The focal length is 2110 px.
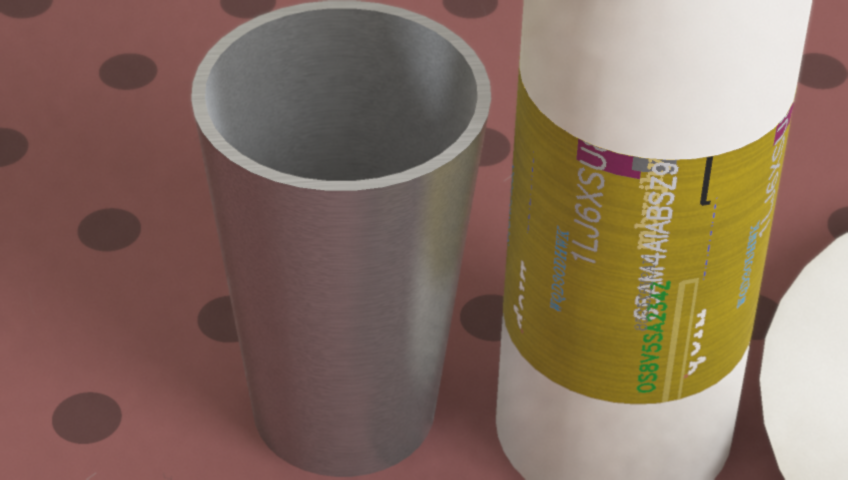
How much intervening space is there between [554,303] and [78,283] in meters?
0.15

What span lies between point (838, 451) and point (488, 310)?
10.3cm

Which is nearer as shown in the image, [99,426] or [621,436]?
[621,436]

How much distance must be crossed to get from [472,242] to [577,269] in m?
0.12

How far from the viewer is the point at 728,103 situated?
428mm

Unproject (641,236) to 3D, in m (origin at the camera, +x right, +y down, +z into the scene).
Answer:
(0.046, -0.001, 0.451)

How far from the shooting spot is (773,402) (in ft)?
1.70

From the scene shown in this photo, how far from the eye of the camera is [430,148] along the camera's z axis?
0.50 m

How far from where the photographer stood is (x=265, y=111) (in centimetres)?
49.8

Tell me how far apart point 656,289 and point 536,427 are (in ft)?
0.20

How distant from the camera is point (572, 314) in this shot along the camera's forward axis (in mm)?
474

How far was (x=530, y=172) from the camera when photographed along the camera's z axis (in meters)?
0.46

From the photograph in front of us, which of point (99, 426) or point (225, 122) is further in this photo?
point (99, 426)

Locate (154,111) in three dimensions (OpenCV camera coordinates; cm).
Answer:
(-7.9, -3.8, 62.2)

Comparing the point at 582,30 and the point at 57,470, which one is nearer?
the point at 582,30

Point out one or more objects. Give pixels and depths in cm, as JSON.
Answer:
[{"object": "cup", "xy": [342, 249], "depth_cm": 45.7}]

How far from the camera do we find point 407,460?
526 mm

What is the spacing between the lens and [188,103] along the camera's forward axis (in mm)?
625
